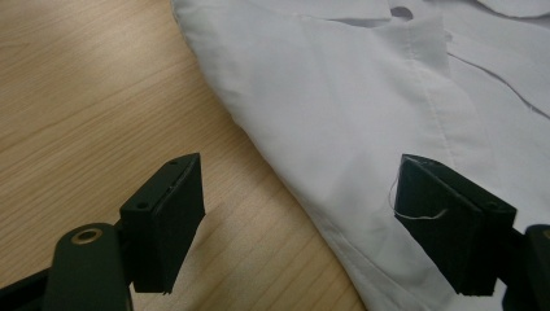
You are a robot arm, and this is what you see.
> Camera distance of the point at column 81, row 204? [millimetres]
118 mm
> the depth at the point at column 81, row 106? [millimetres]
141 mm
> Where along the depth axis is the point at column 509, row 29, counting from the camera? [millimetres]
178 mm
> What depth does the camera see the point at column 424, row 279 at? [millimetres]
89 mm
